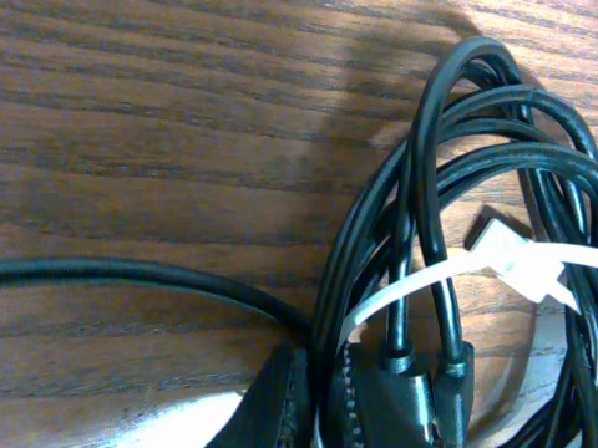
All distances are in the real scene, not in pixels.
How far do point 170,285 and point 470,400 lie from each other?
7.5 centimetres

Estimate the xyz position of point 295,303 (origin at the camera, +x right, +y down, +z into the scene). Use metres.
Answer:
(-0.001, 0.019, 0.096)

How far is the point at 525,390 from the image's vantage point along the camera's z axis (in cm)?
13.4

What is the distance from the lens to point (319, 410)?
0.281 ft

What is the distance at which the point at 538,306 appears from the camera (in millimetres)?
129

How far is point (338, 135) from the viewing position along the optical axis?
0.093 m

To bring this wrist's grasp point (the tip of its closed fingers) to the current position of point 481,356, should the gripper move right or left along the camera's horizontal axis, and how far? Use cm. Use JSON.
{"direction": "right", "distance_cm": 5.3}

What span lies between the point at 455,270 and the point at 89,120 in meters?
0.080

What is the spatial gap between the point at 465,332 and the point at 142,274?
3.61 inches

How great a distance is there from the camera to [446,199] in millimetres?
99

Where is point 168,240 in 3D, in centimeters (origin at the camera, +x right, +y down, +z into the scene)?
(-2.6, 0.3, 8.4)

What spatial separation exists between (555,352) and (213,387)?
0.387ft

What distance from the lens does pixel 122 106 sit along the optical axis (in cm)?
7.6

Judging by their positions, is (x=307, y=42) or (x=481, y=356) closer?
(x=307, y=42)

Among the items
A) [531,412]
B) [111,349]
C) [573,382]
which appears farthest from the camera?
[531,412]

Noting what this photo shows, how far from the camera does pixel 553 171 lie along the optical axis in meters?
0.104

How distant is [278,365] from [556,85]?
110mm

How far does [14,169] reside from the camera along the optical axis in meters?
0.072

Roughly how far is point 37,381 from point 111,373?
0.013 m

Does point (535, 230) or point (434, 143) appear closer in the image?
point (434, 143)

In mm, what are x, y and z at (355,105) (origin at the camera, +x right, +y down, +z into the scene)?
(13, -27, 93)

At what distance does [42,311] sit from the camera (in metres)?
0.078

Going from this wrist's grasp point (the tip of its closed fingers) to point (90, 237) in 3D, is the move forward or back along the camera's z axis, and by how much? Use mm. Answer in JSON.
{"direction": "back", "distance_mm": 17}

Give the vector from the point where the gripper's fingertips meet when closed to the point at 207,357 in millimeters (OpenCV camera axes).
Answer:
(-24, -4, -4)

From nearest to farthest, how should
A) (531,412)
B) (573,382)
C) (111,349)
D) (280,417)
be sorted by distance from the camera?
(280,417)
(111,349)
(573,382)
(531,412)

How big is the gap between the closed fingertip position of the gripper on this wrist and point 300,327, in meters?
0.010
